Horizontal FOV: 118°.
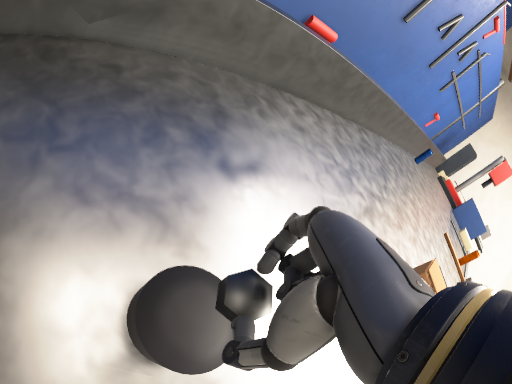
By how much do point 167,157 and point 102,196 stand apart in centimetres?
12.7

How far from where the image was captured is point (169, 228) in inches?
12.57

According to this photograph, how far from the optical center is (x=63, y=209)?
0.784 ft

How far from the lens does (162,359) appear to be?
0.169 metres

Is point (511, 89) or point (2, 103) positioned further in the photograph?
point (511, 89)

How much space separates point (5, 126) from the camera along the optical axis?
0.711 ft

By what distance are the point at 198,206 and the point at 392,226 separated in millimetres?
709

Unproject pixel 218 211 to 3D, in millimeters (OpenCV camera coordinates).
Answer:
(-59, 30, 383)

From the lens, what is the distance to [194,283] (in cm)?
21.8

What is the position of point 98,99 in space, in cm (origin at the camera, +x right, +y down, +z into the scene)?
(-26.8, -15.7, 34.3)

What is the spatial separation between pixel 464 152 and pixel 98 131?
386.9 centimetres

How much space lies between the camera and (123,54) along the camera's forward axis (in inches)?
16.93

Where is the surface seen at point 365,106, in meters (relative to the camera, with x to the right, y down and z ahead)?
(0.500, -0.390, 1.011)

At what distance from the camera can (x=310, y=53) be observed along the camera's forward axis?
0.656 m

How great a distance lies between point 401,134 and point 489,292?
171.0 centimetres

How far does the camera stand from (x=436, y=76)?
1.414 m

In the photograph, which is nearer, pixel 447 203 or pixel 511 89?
pixel 447 203

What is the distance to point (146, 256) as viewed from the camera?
28.0 cm

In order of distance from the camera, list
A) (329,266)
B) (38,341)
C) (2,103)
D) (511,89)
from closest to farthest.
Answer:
(329,266) < (38,341) < (2,103) < (511,89)

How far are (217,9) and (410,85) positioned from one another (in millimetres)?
1617

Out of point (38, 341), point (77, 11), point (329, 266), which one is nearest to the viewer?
point (329, 266)

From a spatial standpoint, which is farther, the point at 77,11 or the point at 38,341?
the point at 77,11

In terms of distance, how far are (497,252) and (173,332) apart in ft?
19.090
